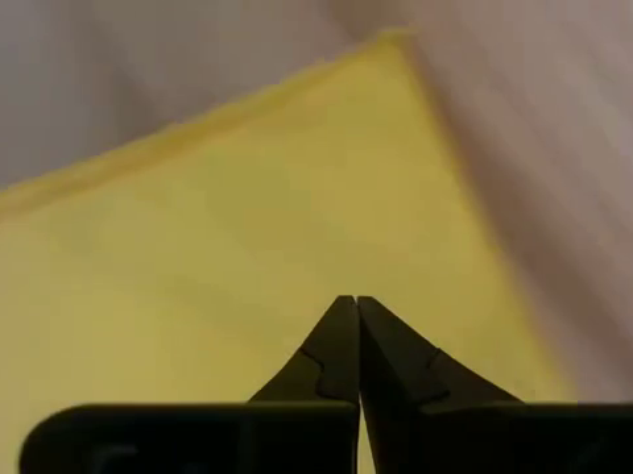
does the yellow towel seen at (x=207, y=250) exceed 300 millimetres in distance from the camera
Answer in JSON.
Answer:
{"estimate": false}
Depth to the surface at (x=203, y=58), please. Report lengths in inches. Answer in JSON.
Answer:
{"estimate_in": 9.5}
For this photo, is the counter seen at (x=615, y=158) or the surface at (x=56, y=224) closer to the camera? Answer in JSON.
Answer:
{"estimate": "counter seen at (x=615, y=158)"}
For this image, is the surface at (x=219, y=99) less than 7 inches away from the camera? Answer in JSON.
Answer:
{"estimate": false}
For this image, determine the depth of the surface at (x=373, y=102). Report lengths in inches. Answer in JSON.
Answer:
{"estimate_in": 8.7}
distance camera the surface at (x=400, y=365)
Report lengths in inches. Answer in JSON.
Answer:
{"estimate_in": 2.7}
